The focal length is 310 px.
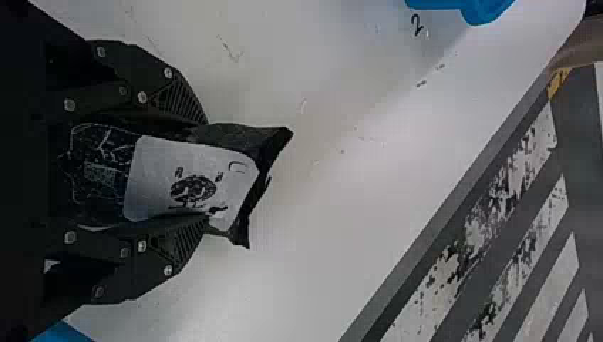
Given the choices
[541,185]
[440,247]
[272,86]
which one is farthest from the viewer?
[541,185]

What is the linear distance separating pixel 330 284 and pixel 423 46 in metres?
0.253

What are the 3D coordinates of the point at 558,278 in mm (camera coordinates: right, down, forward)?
(2318, 1003, 2818)

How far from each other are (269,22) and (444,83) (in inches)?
8.42

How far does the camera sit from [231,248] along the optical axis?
232 millimetres

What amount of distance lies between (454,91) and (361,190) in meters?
0.168

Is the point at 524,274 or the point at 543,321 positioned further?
the point at 543,321

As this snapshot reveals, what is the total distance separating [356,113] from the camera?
0.908 feet

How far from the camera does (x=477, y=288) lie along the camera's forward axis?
6.609 ft

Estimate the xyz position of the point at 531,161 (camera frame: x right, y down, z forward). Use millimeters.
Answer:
(1605, -56, 2185)

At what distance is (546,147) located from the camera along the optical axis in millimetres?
2299

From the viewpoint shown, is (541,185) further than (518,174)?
Yes

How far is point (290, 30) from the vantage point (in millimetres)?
231

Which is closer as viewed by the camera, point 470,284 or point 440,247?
point 440,247

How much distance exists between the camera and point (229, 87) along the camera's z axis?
0.213 meters

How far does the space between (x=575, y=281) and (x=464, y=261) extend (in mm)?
2191

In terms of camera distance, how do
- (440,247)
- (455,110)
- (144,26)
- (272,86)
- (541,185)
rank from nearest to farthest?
(144,26) < (272,86) < (455,110) < (440,247) < (541,185)

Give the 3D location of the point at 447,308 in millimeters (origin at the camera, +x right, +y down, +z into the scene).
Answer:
(851, 838, 1851)

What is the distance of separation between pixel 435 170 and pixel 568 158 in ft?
9.801

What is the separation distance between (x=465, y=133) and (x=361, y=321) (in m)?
1.318

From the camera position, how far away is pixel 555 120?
231.7 centimetres

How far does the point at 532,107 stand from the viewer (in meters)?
2.095

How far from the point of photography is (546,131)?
226.4cm
